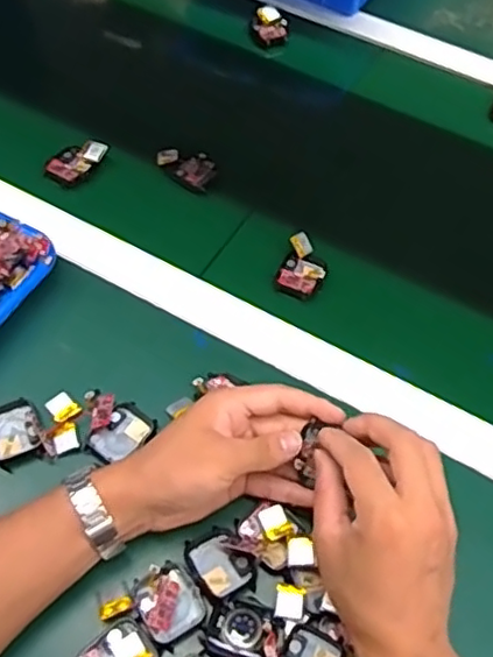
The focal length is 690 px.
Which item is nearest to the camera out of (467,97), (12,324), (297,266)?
(12,324)

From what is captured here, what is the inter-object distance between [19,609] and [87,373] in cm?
17.8

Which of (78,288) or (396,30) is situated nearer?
(78,288)

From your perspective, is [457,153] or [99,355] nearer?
[99,355]

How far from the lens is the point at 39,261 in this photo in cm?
54.6

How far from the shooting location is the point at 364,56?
0.770 m

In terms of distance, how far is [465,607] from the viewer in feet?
1.491

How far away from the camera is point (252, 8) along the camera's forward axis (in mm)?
773

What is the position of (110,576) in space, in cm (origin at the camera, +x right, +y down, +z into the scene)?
(-8.6, 15.7, 43.9)

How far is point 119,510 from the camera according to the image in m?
0.417

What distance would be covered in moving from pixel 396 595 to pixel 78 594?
0.199 m

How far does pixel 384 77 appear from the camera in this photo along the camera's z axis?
76.7 centimetres

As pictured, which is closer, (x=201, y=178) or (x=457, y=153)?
(x=201, y=178)

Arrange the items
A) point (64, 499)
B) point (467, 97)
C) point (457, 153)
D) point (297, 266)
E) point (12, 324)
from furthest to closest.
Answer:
point (457, 153)
point (467, 97)
point (297, 266)
point (12, 324)
point (64, 499)

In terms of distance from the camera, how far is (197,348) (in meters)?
0.536

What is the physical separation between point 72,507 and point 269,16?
0.582 m

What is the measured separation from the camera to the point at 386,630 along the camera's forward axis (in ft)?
1.200

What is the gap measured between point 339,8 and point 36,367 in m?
0.530

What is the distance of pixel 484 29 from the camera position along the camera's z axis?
785 mm

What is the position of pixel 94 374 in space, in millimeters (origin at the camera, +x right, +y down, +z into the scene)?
(-115, 35, 527)

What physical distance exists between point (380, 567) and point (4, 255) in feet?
1.203

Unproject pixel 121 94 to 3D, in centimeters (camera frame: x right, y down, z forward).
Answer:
(-26.4, -49.5, 146.1)

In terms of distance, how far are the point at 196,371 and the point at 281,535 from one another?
14.4 cm
